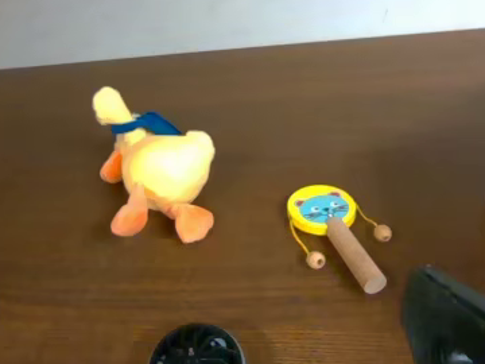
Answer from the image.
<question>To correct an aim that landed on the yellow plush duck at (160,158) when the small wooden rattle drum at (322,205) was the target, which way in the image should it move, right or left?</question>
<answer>right</answer>
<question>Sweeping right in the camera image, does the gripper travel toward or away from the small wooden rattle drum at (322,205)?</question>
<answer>toward</answer>
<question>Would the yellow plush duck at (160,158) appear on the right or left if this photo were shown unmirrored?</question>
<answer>left</answer>
